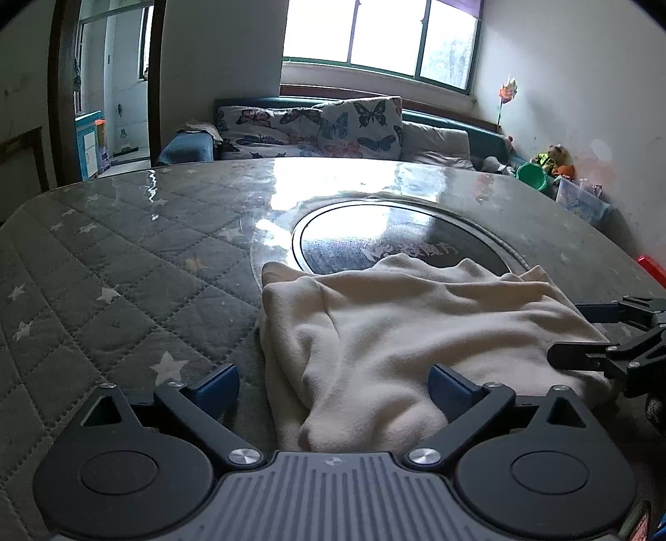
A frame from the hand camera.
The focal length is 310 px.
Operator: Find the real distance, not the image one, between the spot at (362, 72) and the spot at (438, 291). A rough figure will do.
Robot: 269cm
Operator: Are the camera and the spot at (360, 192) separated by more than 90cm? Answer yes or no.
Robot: no
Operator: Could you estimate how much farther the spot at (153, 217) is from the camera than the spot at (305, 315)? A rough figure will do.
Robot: 12cm
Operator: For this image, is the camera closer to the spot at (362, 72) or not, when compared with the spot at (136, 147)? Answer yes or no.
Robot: yes
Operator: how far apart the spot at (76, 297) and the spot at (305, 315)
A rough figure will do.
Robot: 19cm
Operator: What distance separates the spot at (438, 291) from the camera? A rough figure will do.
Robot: 21cm
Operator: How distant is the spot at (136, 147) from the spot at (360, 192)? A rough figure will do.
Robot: 422cm
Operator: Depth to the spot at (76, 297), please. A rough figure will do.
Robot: 18cm
